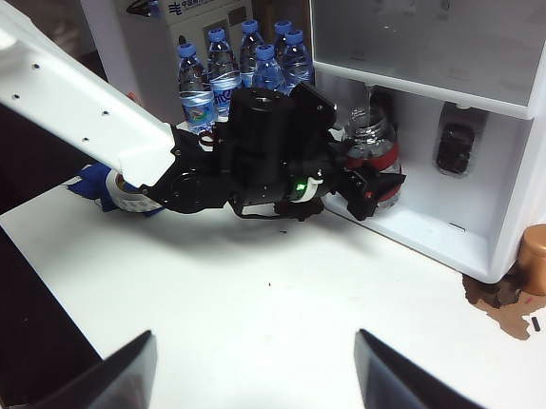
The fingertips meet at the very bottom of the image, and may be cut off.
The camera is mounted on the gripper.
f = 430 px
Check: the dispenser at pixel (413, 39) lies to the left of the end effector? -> no
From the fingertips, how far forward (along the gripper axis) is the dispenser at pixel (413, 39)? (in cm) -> 36.1 cm ahead.
